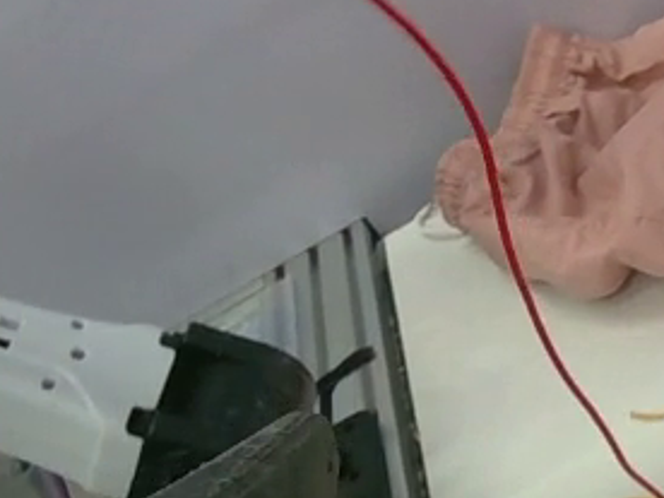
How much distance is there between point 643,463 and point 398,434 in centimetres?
16.4

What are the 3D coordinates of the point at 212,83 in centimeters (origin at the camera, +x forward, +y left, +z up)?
(74.8, 7.4, 11.1)

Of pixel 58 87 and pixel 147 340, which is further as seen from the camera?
pixel 58 87

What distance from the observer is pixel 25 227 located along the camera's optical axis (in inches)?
31.62

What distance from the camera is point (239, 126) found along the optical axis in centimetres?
76.6

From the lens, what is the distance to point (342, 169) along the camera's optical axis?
2.582 feet

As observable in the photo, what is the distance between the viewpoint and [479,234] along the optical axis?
0.618 m

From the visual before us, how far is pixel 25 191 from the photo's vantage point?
78.7 cm

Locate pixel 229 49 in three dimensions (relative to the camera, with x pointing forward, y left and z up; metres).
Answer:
(0.735, 0.062, 0.131)

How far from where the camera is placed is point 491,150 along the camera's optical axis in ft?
2.179

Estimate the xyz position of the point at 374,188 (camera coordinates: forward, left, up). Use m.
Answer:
(0.797, -0.035, 0.044)

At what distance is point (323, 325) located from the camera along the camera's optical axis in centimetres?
73.5

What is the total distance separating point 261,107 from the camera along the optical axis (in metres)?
0.759

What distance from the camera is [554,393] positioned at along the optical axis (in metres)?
0.552

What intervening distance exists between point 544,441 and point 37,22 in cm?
42.0

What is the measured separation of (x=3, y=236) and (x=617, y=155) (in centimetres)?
45.4

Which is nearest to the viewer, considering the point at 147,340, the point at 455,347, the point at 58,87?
the point at 147,340

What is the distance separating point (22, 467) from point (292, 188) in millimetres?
276

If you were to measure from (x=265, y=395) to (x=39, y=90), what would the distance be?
34.9 centimetres

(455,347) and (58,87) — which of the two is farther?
(58,87)

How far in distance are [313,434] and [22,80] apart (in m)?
0.644

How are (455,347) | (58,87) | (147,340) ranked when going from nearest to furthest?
(147,340), (455,347), (58,87)
